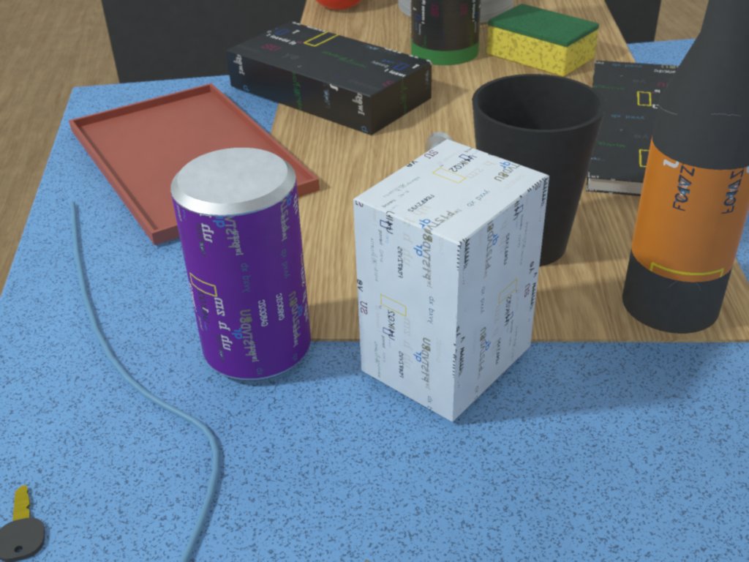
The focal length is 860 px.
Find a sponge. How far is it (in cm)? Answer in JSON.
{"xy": [542, 39], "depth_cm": 82.1}
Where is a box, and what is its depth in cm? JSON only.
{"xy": [330, 76], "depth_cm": 75.3}
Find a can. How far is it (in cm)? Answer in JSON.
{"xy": [244, 260], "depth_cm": 44.9}
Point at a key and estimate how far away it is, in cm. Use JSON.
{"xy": [21, 530], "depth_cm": 42.4}
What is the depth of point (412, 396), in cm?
48.8
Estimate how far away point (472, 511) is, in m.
0.430
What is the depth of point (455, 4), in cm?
82.0
